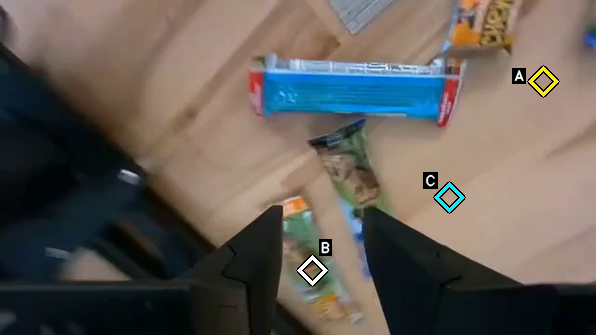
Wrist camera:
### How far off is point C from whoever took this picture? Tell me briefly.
Measured from the camera, point C is 22.8 cm away.

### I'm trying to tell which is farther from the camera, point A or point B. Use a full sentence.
Ranking point A and point B by depth, the farther comes out as point B.

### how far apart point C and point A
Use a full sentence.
The Euclidean distance from point C to point A measures 9.6 cm.

